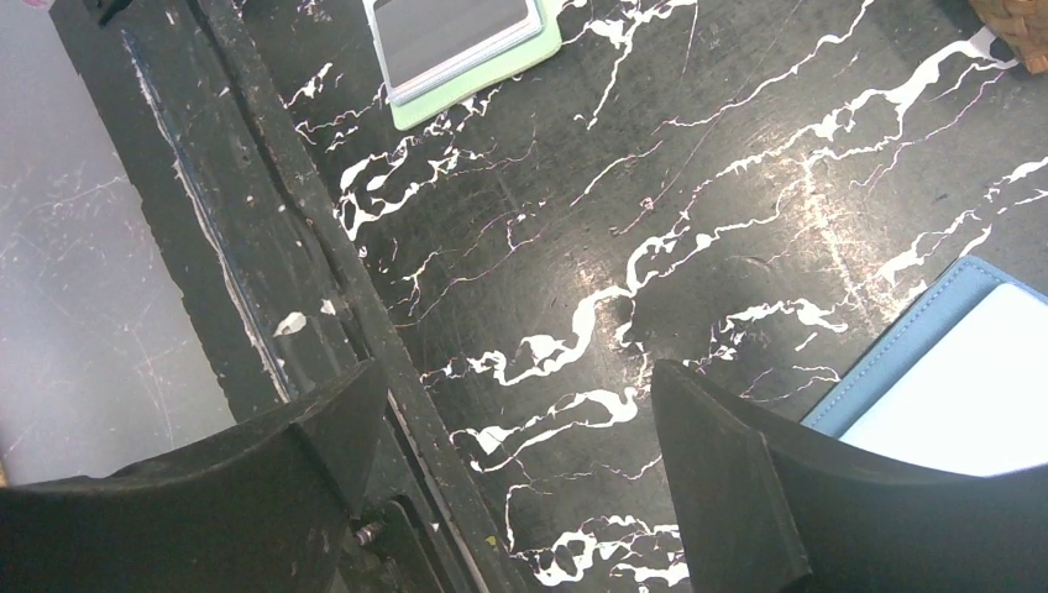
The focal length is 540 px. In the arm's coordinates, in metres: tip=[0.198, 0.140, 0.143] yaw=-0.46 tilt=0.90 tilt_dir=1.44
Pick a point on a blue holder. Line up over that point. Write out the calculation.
Blue holder: at (952, 371)
Spot straight below the gripper: (605, 327)
Error right in the picture ~ 0.142 m
Error up in the picture ~ -0.012 m
Picture right, in the arm's axes = (cos(yaw), sin(yaw)) = (cos(-0.46), sin(-0.46)) = (0.896, -0.444)
Picture up, in the arm's axes = (-sin(yaw), cos(yaw)) = (0.444, 0.896)
Move = error right * picture right + error up * picture up = 0.142 * (0.896, -0.444) + (-0.012) * (0.444, 0.896) = (0.122, -0.074) m
New position = tip + move = (0.198, 0.140) + (0.122, -0.074) = (0.320, 0.066) m
Distance to move = sqrt(0.122**2 + (-0.074)**2) = 0.143 m
Lined up before moving (within 0.02 m)? 0.143 >= 0.02, so no
